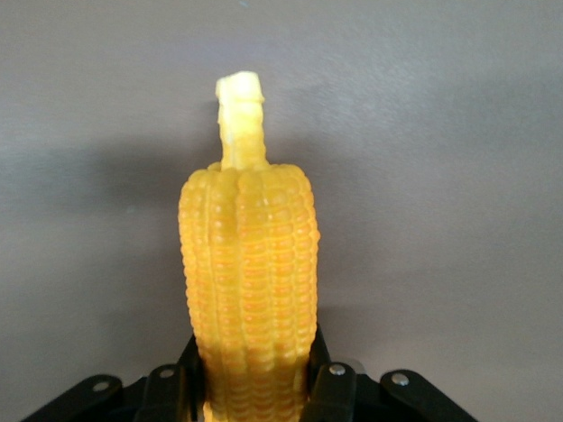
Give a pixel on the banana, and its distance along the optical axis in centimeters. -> I don't see the banana anywhere in the frame.
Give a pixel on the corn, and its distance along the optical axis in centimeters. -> (249, 291), 11.5 cm
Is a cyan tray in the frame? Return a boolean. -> False
